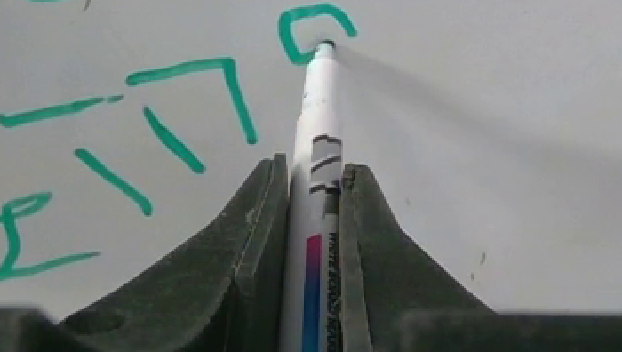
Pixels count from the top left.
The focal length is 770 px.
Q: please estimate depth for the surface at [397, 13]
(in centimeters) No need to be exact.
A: About 18cm from the camera.
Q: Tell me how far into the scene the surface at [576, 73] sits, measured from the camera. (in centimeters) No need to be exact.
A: That's 20cm.
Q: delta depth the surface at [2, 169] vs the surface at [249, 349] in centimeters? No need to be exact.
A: The surface at [2, 169] is farther by 11cm.
